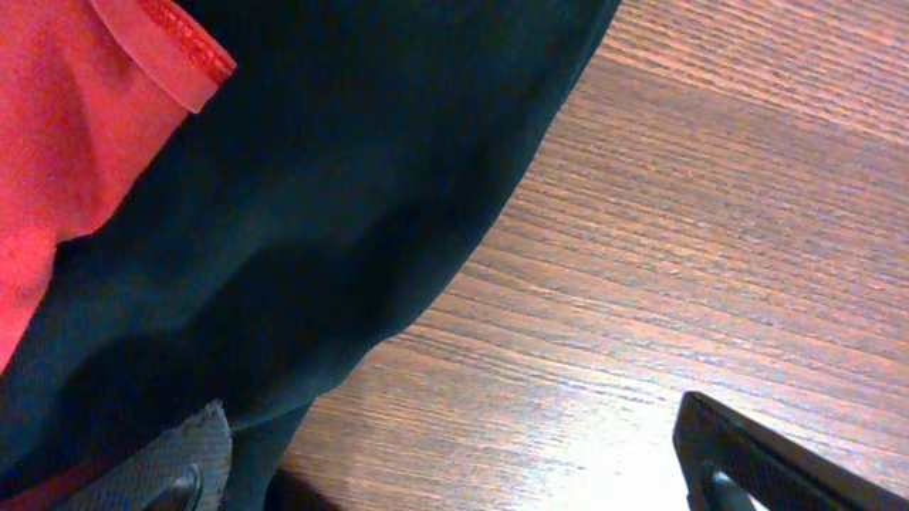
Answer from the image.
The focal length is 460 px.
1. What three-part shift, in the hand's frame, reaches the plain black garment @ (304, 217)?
Left: 4.1 centimetres, then up: 2.5 centimetres, then forward: 5.0 centimetres
